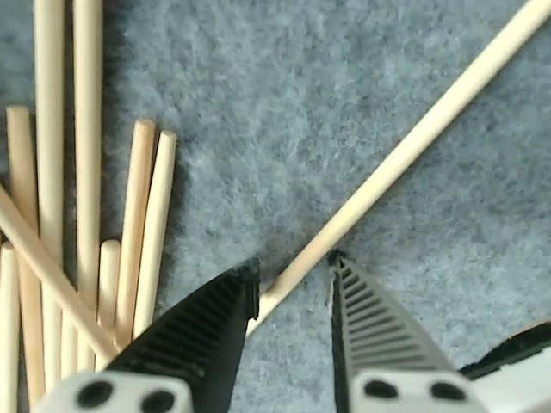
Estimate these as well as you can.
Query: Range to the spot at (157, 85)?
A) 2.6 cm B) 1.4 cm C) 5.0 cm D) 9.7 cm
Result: D
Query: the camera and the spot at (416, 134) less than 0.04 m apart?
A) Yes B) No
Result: B
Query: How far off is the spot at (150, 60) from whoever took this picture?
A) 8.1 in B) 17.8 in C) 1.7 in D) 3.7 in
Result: D
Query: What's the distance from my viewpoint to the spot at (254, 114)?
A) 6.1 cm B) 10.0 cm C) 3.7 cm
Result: B
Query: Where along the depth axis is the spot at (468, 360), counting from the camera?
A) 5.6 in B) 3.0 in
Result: A
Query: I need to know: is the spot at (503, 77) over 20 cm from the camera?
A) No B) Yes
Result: A
